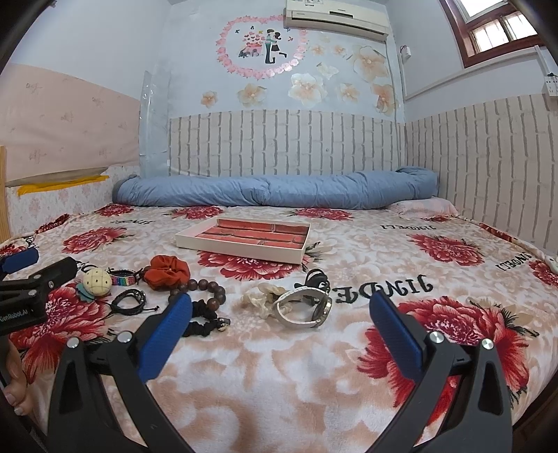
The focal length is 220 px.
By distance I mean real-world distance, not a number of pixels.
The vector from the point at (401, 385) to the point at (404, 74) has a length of one thousand nine hundred seventy millimetres.
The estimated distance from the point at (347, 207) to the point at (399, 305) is eight hundred thirty-six millimetres.
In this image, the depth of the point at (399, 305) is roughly two hundred eighty-five millimetres.
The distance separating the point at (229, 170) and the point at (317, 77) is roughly nine hundred sixty-six millimetres.
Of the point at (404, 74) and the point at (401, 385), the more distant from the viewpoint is the point at (404, 74).
